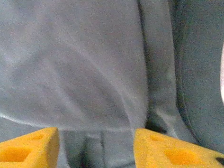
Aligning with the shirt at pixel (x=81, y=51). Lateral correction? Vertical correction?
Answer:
Left by 0.5 inches and up by 0.6 inches.
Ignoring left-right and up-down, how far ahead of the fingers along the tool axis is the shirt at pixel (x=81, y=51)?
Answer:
About 3.2 inches.
